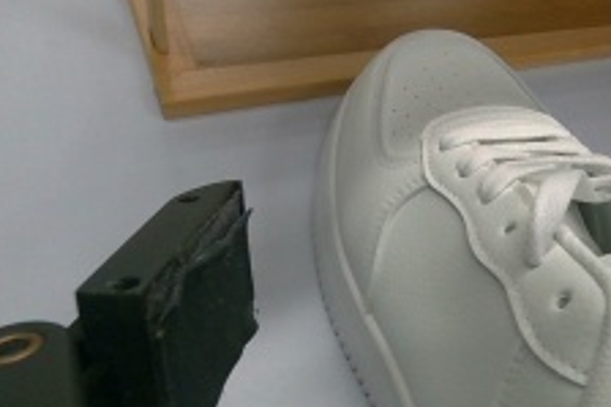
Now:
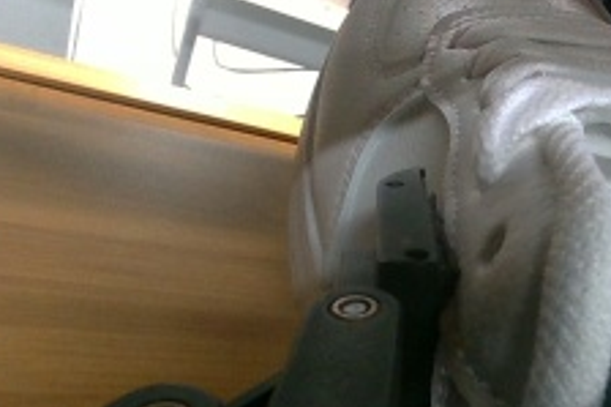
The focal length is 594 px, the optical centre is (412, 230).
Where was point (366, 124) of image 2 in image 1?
moved
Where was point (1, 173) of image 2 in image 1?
out of view
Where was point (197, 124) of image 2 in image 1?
out of view
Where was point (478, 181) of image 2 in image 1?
moved
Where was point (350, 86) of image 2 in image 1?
moved
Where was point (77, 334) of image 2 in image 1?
out of view
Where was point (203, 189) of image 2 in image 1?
out of view
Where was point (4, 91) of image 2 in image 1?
out of view
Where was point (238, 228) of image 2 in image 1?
out of view
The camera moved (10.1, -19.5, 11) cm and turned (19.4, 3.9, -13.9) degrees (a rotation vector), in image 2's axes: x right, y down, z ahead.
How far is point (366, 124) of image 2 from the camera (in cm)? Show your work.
Match in image 1: it moved, so can't triangulate
Estimated depth ≈ 15.6 cm
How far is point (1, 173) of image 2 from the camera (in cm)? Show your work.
Match in image 1: out of view, so can't triangulate
Estimated depth ≈ 19.3 cm
